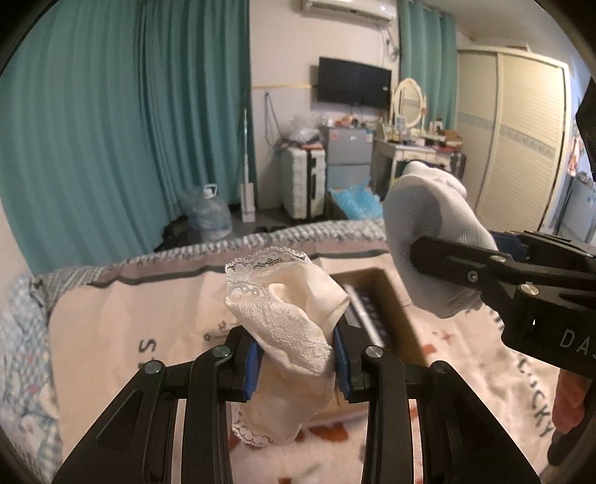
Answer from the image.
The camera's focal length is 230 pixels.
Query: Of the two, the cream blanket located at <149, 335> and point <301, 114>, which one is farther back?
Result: point <301, 114>
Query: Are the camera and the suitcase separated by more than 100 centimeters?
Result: Yes.
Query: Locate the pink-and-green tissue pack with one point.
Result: Not in frame.
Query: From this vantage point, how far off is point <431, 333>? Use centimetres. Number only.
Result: 35.6
